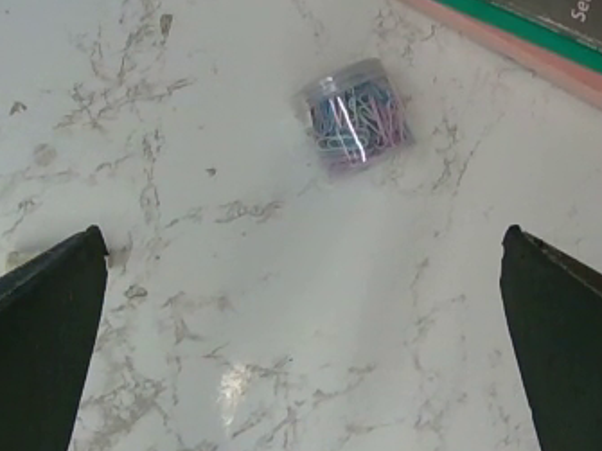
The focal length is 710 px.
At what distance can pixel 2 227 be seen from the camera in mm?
401

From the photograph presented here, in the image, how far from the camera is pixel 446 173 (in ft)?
1.447

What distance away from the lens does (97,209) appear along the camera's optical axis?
1.341 feet

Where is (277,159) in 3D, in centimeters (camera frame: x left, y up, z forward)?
(1.4, 4.1, 42.6)

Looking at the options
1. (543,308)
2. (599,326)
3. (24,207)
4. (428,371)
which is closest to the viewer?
(599,326)

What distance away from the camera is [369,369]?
42.5cm

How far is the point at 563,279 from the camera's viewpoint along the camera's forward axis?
0.114 metres

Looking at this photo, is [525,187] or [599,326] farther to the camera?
[525,187]

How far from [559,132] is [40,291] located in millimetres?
405

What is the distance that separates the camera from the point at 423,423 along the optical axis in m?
0.428

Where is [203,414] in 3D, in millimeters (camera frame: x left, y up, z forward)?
(55, -106, 410)

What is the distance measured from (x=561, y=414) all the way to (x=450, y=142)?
340mm

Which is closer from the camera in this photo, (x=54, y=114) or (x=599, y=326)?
(x=599, y=326)

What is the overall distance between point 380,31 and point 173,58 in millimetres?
132

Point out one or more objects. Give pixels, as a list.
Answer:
- small clear tub [349,117]

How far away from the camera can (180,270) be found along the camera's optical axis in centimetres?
41.3

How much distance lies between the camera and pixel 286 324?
420 millimetres

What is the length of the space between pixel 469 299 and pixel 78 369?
13.18 inches
